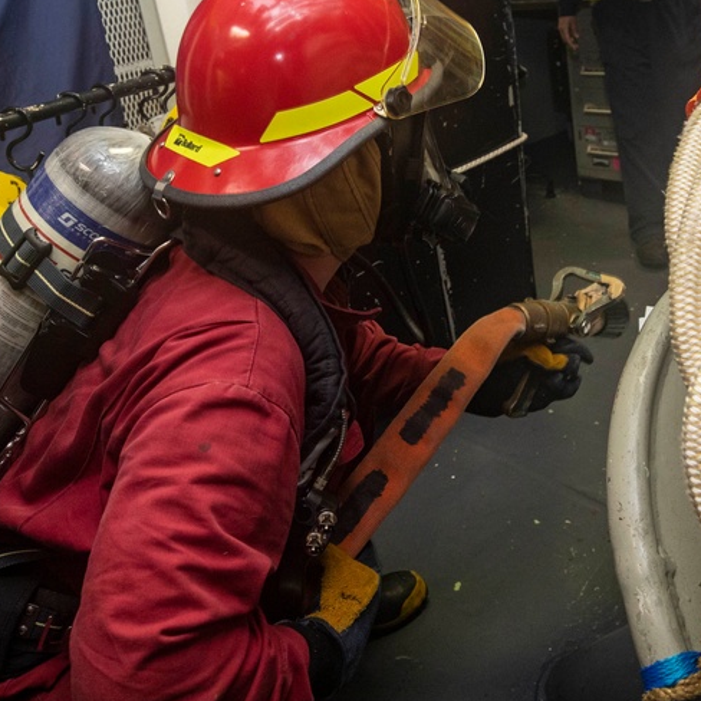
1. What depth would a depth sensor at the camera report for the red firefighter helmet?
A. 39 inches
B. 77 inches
A
